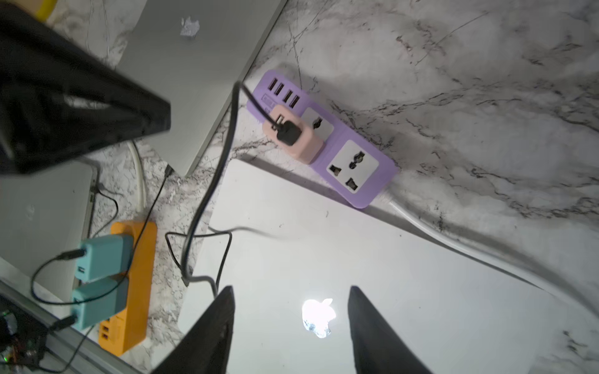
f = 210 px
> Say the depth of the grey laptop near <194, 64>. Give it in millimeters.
279 millimeters
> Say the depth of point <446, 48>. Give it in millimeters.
196 millimeters
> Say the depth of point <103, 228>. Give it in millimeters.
334 millimeters
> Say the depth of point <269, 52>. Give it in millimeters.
256 millimeters
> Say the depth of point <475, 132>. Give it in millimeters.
185 millimeters
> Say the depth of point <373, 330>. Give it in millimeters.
69 millimeters
